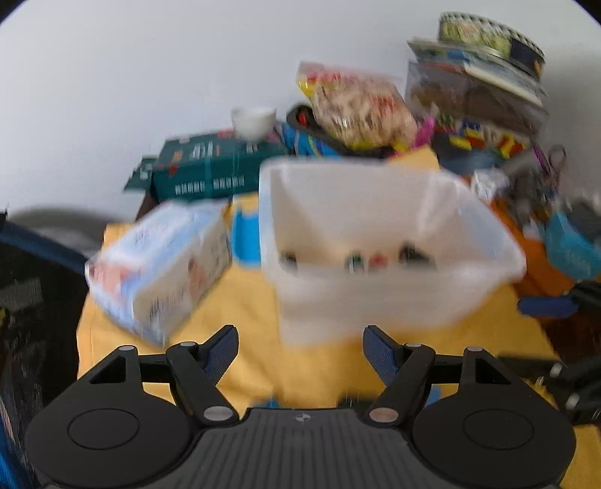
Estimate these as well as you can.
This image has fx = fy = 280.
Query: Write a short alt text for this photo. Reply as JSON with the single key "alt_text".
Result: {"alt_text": "A black gripper in front of a cluttered table with a white plastic bin and assorted household items"}
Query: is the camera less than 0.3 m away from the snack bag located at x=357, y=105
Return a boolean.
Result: false
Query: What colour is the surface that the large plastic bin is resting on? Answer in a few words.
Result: Yellow-orange
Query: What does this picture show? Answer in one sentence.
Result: A black two-fingered gripper faces a cluttered table holding a white plastic bin with a few small items in it, surrounded by packages, boxes and a small bowl.
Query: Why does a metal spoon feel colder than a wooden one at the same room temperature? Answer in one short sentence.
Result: Metal conducts heat away from your hand faster than wood does.
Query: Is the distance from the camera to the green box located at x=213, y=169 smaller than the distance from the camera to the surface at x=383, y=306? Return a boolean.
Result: false
